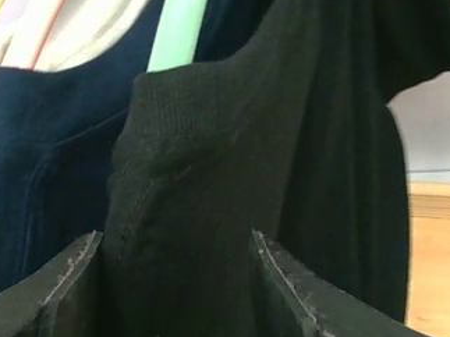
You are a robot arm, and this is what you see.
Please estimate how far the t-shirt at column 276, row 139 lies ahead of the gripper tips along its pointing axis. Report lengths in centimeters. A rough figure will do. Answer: Approx. 3 centimeters.
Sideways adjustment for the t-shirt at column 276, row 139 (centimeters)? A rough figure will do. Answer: Right by 3 centimeters.
